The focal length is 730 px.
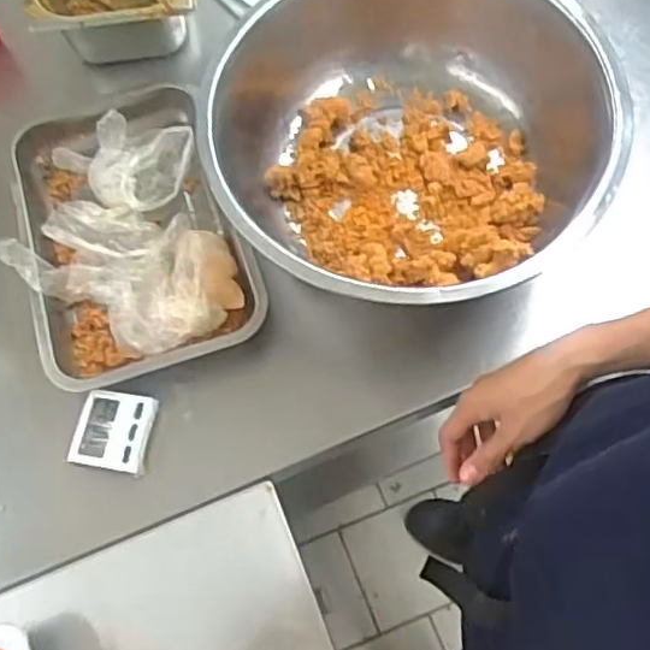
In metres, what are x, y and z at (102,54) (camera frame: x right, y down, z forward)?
(-0.253, -0.308, 0.821)

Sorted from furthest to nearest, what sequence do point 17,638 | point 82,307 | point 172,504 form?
point 82,307
point 172,504
point 17,638

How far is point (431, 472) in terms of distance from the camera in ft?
4.73

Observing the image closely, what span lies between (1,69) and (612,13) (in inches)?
27.70

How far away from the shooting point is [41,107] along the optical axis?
894mm

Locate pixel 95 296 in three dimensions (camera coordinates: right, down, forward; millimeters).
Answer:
(-221, -28, 702)

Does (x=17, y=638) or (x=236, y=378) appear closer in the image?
(x=17, y=638)

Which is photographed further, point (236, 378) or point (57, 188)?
point (57, 188)

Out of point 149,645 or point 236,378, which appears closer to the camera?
point 149,645

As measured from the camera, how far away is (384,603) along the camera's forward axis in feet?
4.55

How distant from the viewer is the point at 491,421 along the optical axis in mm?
591

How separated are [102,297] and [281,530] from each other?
27.7 cm

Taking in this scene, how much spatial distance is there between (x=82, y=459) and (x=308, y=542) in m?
0.84

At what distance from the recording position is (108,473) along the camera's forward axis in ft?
2.12

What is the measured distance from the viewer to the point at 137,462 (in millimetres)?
650

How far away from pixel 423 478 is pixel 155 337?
90.2 centimetres

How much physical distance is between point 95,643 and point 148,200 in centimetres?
40.6

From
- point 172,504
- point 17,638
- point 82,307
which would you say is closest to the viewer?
point 17,638

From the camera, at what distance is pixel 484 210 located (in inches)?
28.62

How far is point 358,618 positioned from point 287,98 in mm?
977

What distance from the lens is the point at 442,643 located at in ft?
4.48

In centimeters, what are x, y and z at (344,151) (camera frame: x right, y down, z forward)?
(2.1, -18.8, 77.9)

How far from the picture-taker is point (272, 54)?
2.490ft
